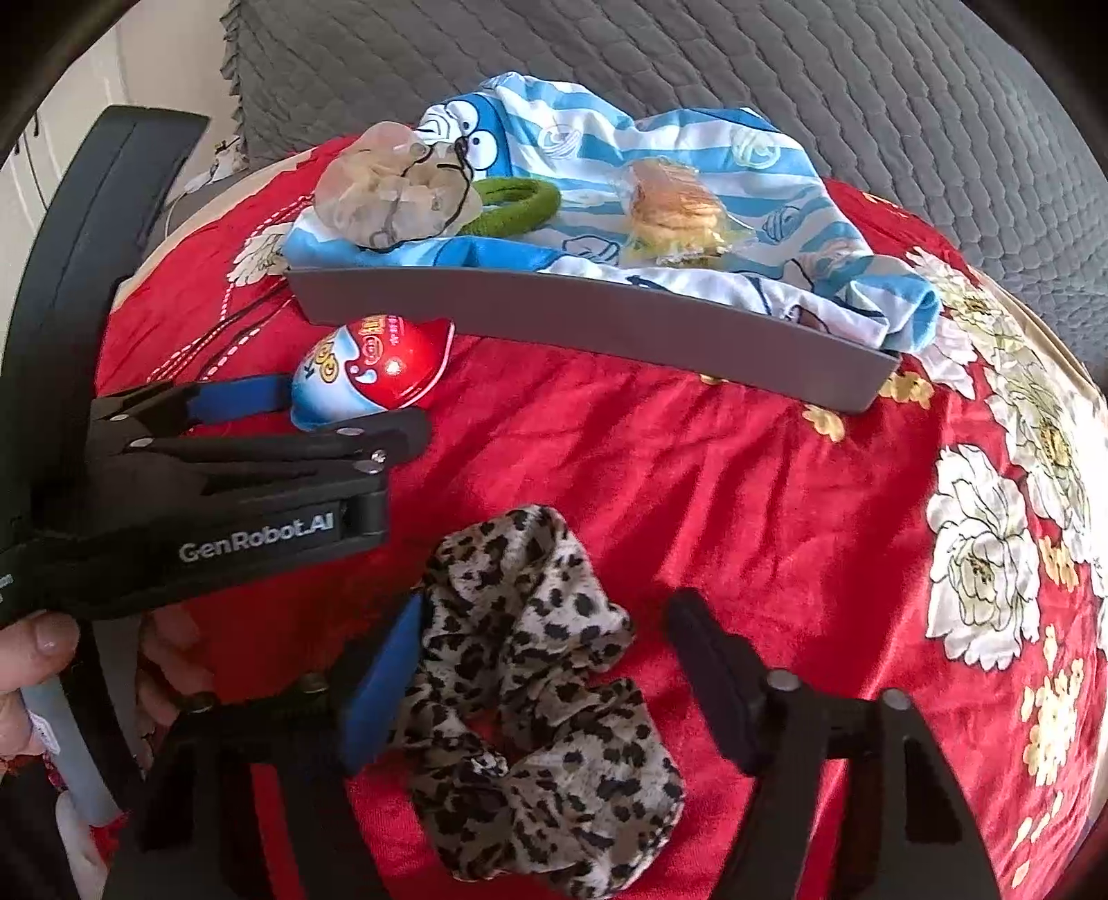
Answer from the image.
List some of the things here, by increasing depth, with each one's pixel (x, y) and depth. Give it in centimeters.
- leopard print scrunchie: [514, 596]; 10.2 cm
- packaged bread: [674, 219]; 14.5 cm
- gray shallow box: [808, 365]; 14.5 cm
- blue striped cloth: [805, 261]; 16.8 cm
- green hair tie: [521, 205]; 20.8 cm

